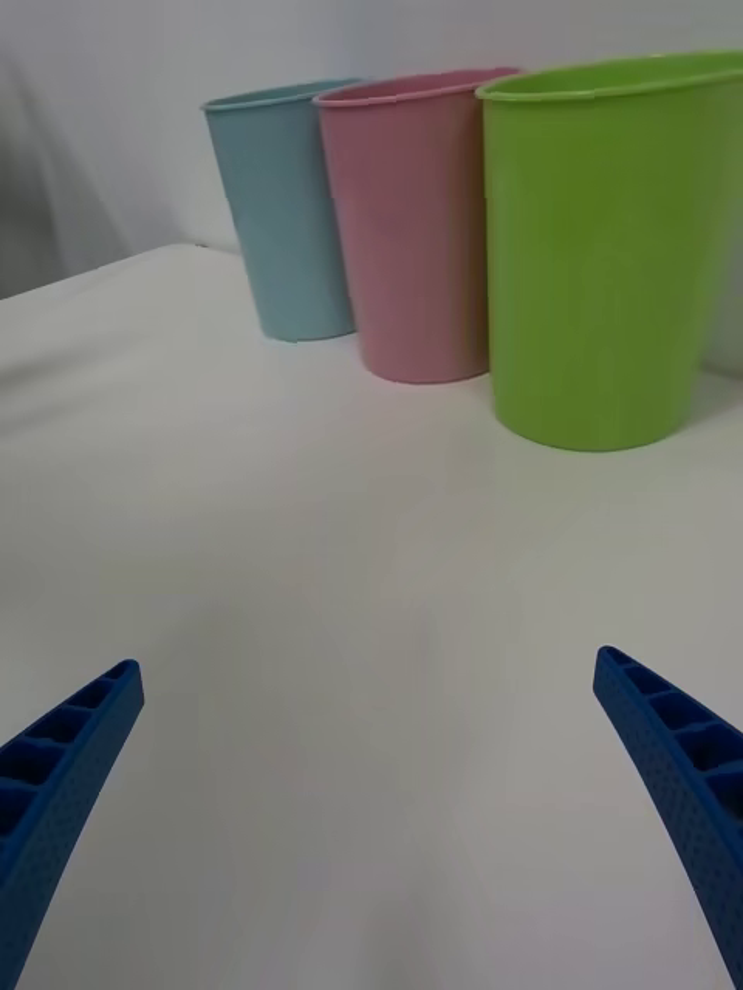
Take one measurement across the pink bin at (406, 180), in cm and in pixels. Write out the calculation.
Actual size ≈ 26.6 cm
Opposite edges: (415, 76), (452, 380)
Apparent size = √((452 − 415)² + (380 − 76)²) = 306 px
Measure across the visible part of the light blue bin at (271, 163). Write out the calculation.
Actual size ≈ 26.6 cm
Opposite edges: (278, 89), (319, 338)
Apparent size = √((319 − 278)² + (338 − 89)²) = 252 px
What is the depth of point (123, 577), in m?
0.391
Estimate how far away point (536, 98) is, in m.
0.316
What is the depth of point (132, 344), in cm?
71.5
